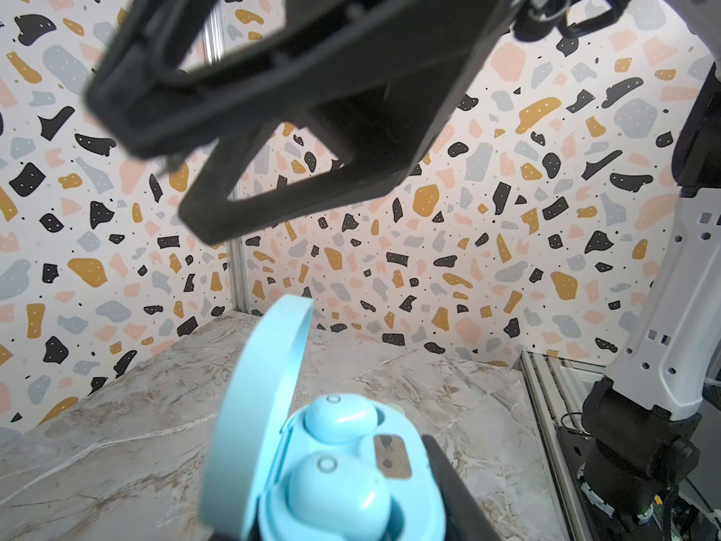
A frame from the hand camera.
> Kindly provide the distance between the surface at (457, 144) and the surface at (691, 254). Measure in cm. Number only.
42.0
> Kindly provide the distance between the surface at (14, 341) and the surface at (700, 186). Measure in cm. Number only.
82.5
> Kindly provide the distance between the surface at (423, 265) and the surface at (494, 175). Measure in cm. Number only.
22.2
